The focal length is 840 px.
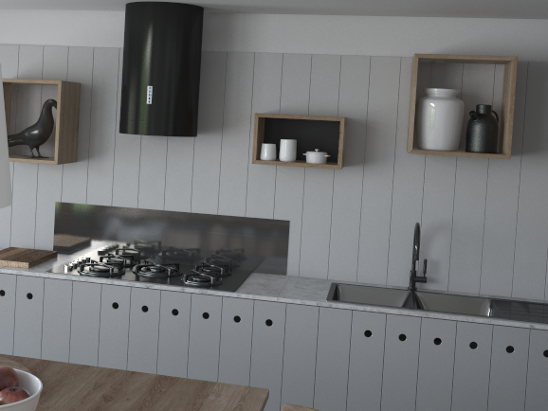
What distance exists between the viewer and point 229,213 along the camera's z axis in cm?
460

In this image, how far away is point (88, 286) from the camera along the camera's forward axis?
4141 mm

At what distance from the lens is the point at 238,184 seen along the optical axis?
4572 millimetres

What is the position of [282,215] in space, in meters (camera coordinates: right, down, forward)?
(0.04, 0.05, 4.56)

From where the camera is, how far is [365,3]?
155 inches

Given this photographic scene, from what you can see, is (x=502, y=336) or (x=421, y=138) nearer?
(x=502, y=336)

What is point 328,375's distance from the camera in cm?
403

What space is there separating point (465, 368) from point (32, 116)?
2.66m

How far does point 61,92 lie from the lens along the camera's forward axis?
4.35 m

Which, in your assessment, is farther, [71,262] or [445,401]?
[71,262]

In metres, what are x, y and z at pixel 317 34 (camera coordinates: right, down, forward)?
(0.23, -0.91, 4.45)

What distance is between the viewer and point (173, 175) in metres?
4.62

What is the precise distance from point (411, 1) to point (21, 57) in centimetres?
223

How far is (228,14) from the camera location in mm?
4500

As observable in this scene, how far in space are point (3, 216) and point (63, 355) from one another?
1.04 m

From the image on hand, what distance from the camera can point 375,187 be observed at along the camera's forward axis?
4484 mm

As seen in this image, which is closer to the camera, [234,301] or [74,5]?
[234,301]

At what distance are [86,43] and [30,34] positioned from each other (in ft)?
1.14

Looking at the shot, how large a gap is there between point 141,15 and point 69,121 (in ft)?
2.54

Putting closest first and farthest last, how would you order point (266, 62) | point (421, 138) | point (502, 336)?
point (502, 336) < point (421, 138) < point (266, 62)

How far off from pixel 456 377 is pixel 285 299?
0.83 metres

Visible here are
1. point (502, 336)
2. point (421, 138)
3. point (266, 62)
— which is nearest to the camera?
point (502, 336)

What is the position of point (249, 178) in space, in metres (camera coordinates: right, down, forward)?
(-0.13, -0.15, 4.56)
